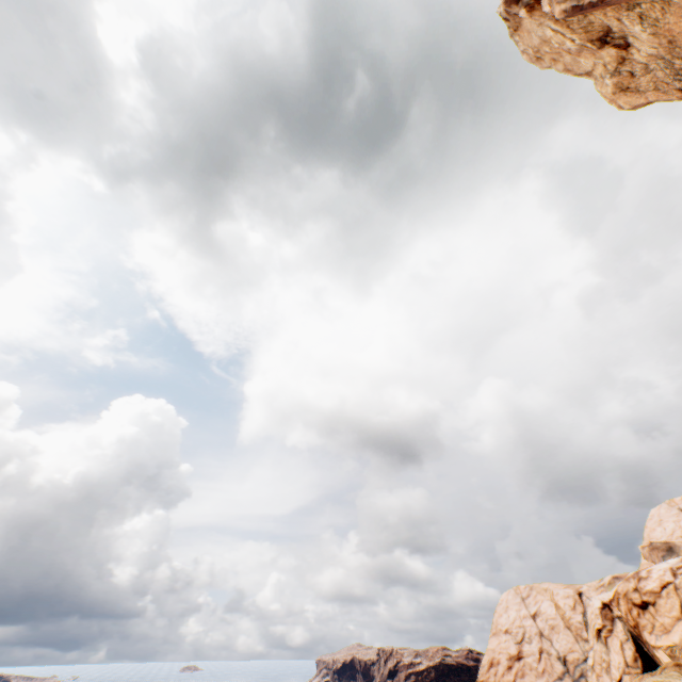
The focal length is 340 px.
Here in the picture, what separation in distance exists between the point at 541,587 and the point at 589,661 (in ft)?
81.4

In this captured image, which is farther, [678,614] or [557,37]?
[678,614]

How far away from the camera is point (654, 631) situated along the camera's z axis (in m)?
46.8

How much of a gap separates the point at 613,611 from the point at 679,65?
253 ft

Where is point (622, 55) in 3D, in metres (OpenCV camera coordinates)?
(12.31, -12.45, 14.89)

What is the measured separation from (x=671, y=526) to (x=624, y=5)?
91.8 m

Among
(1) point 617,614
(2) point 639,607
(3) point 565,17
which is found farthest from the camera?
(1) point 617,614

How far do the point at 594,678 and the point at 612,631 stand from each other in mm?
7749

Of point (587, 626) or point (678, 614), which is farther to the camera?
point (587, 626)

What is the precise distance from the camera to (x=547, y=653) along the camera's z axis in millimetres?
69500

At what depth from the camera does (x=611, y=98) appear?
683 inches

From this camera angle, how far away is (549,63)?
1883cm

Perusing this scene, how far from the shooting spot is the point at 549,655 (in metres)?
69.0

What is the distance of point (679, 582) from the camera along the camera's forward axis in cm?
4666

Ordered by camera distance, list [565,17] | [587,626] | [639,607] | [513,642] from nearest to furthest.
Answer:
[565,17] < [639,607] < [587,626] < [513,642]

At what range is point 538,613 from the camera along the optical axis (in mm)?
75625

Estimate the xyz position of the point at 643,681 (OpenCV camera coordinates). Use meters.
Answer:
(32.70, 36.85, 36.91)

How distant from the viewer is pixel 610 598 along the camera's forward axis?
58719 millimetres

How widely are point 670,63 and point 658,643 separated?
2647 inches

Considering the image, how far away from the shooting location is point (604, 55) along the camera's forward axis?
50.7ft

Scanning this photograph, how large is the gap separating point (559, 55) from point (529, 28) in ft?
7.09

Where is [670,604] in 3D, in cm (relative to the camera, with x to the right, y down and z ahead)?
(4500, 3599, 4653)

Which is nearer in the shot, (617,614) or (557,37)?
(557,37)
